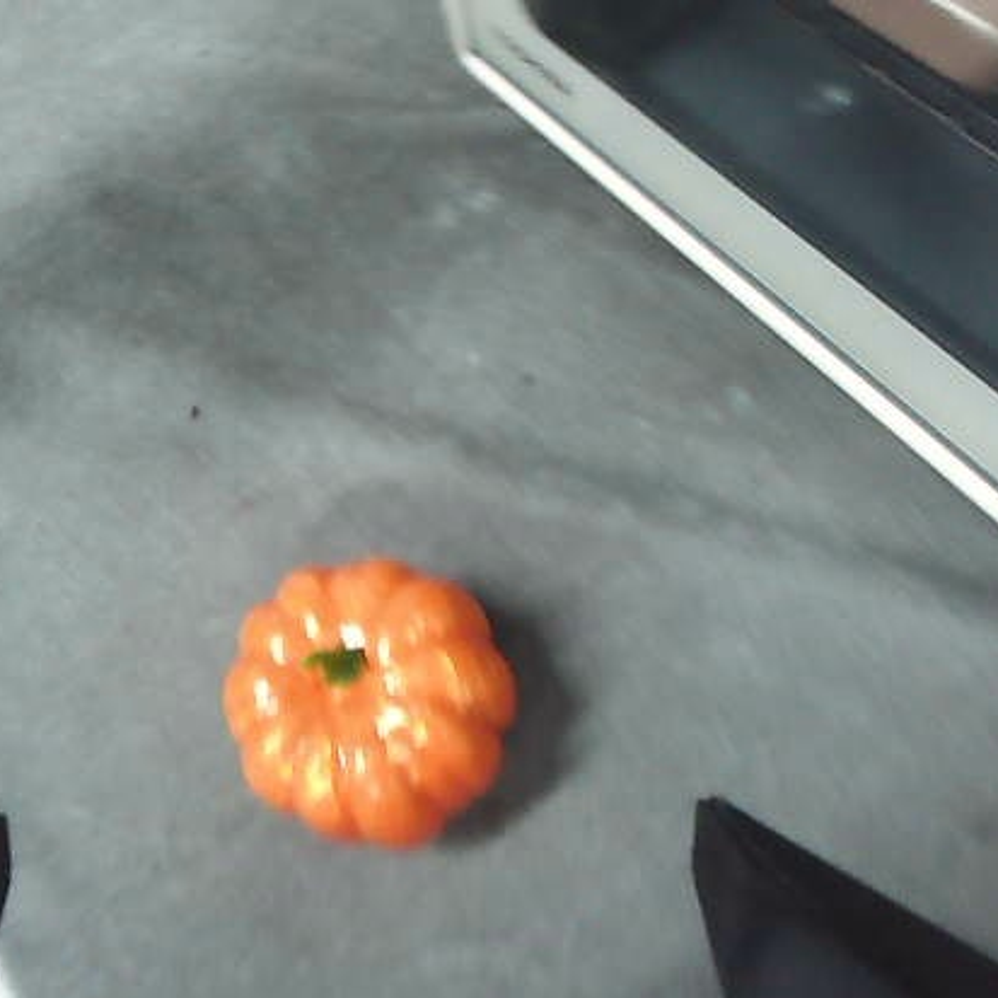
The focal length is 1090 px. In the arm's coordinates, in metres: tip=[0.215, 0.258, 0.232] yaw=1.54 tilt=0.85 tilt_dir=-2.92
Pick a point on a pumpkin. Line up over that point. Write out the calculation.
Pumpkin: pixel (368, 701)
Going straight down, the gripper lands at: (551, 994)
Offset right in the image ≈ -0.037 m
Offset up in the image ≈ 0.070 m
Image right, in the arm's axes = (cos(yaw), sin(yaw)) = (cos(1.54), sin(1.54)) = (0.031, 1.000)
Image up, in the arm's axes = (-sin(yaw), cos(yaw)) = (-1.000, 0.031)
Move = offset right * image right + offset up * image up = -0.037 * (0.031, 1.000) + 0.070 * (-1.000, 0.031) = (-0.071, -0.035) m
Goal = tip + move = (0.215, 0.258) + (-0.071, -0.035) = (0.144, 0.223) m
Length of the move = sqrt((-0.071)^2 + (-0.035)^2) = 0.079 m
Already lined up (within 0.02 m)? 0.079 >= 0.02, so no
